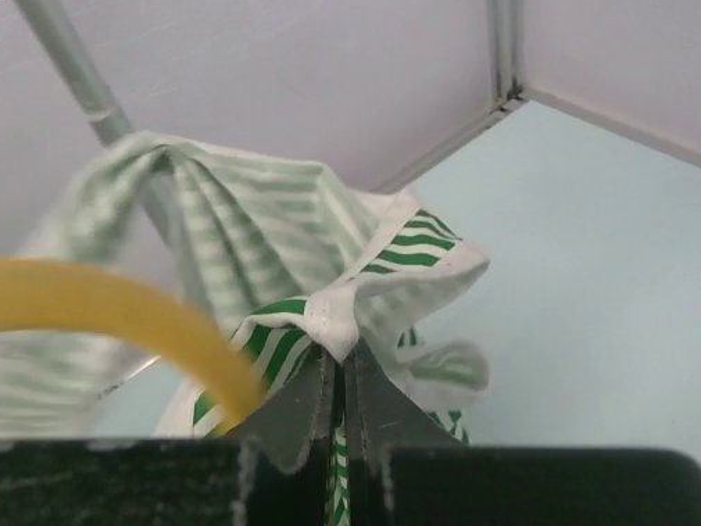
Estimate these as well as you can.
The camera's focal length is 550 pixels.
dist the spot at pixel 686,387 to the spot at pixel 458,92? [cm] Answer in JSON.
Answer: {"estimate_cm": 45.4}
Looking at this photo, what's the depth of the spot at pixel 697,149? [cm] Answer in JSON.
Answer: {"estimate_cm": 57.1}
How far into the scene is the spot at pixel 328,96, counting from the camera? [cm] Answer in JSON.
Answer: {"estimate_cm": 59.9}
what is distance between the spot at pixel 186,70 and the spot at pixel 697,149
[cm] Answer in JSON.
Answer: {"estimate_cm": 52.0}
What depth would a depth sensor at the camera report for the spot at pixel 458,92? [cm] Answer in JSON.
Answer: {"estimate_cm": 71.0}
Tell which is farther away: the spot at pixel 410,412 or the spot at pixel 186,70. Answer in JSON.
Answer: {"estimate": "spot at pixel 186,70"}
